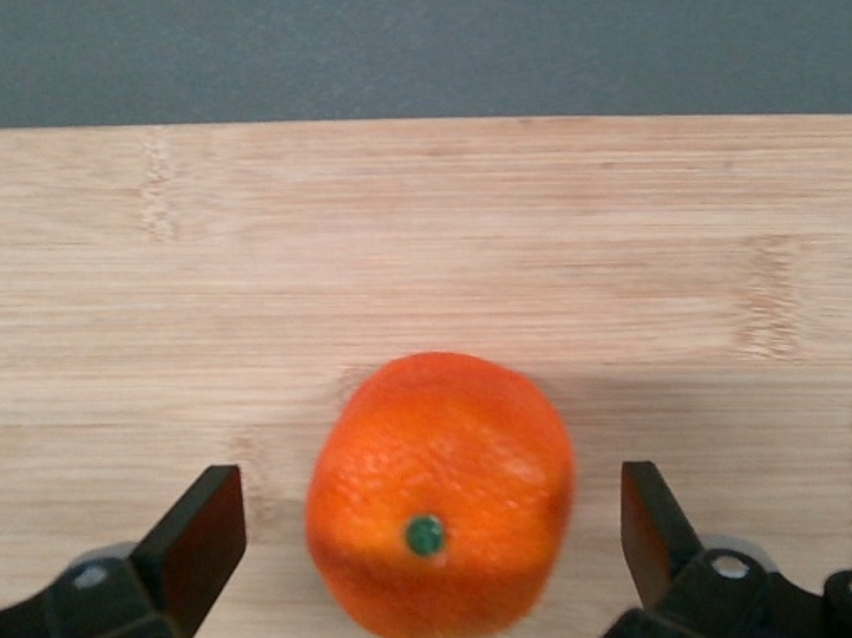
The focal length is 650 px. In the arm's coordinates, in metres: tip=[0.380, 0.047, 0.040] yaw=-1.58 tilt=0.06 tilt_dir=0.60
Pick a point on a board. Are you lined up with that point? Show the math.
Board: at (725, 293)
Spot straight below the gripper: (434, 505)
Gap right in the picture ~ 0.084 m
Gap up in the picture ~ 0.050 m
Picture right, in the arm's axes = (cos(yaw), sin(yaw)) = (cos(-1.58), sin(-1.58)) = (-0.009, -1.000)
Picture up, in the arm's axes = (-sin(yaw), cos(yaw)) = (1.000, -0.009)
Move = gap right * picture right + gap up * picture up = 0.084 * (-0.009, -1.000) + 0.050 * (1.000, -0.009) = (0.049, -0.084) m
Target = tip + move = (0.380, 0.047) + (0.049, -0.084) = (0.429, -0.037) m
Distance to move = sqrt(0.049**2 + (-0.084)**2) = 0.097 m
Lined up (within 0.02 m)? 0.097 >= 0.02, so no
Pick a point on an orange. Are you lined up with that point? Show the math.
Orange: at (442, 491)
Spot straight below the gripper: (434, 505)
Gap right in the picture ~ 0.004 m
Gap up in the picture ~ 0.013 m
Picture right, in the arm's axes = (cos(yaw), sin(yaw)) = (cos(-1.58), sin(-1.58)) = (-0.009, -1.000)
Picture up, in the arm's axes = (-sin(yaw), cos(yaw)) = (1.000, -0.009)
Move = gap right * picture right + gap up * picture up = 0.004 * (-0.009, -1.000) + 0.013 * (1.000, -0.009) = (0.013, -0.004) m
Target = tip + move = (0.380, 0.047) + (0.013, -0.004) = (0.393, 0.043) m
Distance to move = sqrt(0.013**2 + (-0.004)**2) = 0.014 m
Lined up (within 0.02 m)? 0.014 < 0.02, so yes
